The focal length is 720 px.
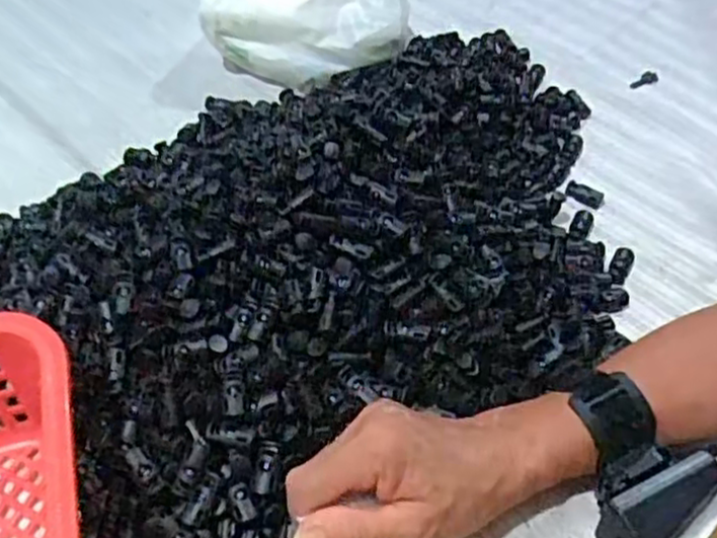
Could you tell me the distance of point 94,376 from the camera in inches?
15.82

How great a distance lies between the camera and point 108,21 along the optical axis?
0.646 m

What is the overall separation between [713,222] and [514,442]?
0.905ft

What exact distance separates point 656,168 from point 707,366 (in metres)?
0.219

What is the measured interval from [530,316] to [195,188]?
0.746ft

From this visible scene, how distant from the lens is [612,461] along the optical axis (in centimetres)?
37.8

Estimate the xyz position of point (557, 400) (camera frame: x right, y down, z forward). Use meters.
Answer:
(0.107, 0.071, 0.389)

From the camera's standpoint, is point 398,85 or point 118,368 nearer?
point 118,368

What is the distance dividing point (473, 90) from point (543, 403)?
275mm

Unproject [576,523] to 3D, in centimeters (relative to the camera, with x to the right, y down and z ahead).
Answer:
(11.9, 13.9, 39.5)

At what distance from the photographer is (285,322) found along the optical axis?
409 mm

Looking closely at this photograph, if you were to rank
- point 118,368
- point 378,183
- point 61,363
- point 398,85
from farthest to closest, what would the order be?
point 398,85 → point 378,183 → point 118,368 → point 61,363

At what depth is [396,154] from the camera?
1.613ft

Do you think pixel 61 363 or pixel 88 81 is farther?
pixel 88 81

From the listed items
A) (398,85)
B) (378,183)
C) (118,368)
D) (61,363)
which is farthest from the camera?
(398,85)

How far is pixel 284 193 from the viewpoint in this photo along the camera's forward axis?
448mm

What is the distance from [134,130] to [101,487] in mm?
295

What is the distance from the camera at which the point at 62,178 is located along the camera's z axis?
53.5 cm

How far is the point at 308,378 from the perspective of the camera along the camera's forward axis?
15.86 inches

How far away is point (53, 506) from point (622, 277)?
14.70 inches

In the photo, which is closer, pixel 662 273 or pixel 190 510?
pixel 190 510

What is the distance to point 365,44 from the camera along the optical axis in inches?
22.69

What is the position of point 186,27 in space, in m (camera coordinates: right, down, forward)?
(-0.149, -0.209, 0.626)
